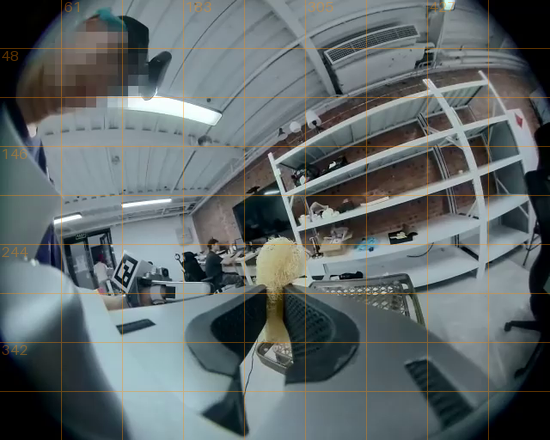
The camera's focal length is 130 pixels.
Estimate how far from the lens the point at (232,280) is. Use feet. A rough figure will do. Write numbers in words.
Six feet
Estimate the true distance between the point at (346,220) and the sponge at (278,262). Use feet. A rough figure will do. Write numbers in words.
Six feet
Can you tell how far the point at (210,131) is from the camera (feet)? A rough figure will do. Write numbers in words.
Five feet
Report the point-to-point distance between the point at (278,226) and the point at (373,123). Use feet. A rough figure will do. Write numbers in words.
Five feet
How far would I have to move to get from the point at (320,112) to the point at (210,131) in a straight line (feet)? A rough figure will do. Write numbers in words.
Five feet
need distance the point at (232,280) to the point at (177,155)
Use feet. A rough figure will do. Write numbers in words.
Eight feet
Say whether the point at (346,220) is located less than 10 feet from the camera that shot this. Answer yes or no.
Yes
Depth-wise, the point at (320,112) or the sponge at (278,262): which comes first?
The sponge at (278,262)
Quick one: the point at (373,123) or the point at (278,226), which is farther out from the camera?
The point at (278,226)
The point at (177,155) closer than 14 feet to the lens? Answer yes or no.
Yes
